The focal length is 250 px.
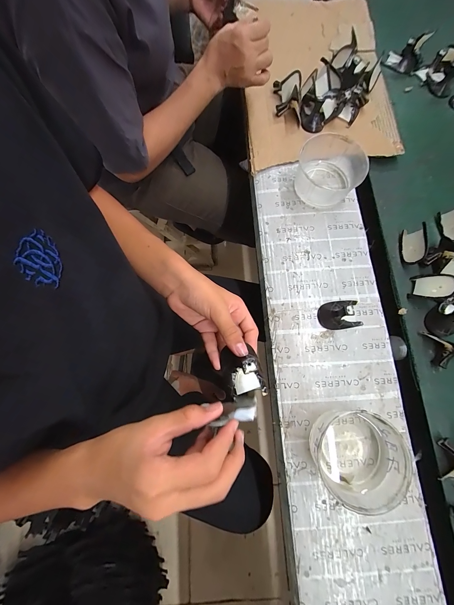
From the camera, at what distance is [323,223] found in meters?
0.468

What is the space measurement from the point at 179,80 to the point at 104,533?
1.492 meters

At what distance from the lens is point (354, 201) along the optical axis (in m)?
0.488

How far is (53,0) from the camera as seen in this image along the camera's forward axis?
294 mm

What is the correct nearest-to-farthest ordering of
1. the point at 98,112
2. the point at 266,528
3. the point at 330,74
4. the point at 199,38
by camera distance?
the point at 98,112 < the point at 330,74 < the point at 266,528 < the point at 199,38

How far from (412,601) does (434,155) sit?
2.559ft

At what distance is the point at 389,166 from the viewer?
0.541 m

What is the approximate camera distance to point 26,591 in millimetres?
891

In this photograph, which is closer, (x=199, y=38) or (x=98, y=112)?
(x=98, y=112)

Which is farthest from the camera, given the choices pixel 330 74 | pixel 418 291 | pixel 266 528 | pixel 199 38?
pixel 199 38

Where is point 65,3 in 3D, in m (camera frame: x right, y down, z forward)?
(-0.193, -0.356, 0.298)

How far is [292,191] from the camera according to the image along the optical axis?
485 mm

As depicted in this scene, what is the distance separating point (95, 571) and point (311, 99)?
1549 millimetres

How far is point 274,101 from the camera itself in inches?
21.08

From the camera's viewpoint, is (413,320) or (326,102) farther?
(326,102)

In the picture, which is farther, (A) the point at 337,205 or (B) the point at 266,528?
(B) the point at 266,528

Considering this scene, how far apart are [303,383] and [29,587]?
1316 mm

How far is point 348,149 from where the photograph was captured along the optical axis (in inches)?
18.03

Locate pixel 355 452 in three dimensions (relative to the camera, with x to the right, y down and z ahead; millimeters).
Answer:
(191, 223, 372)

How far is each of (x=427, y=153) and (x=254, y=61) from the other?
0.420m

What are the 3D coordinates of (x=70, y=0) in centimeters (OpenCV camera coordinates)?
(-18.7, -36.0, 29.8)

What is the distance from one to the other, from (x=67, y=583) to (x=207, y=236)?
135.0 cm

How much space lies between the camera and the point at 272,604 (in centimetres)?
103.2
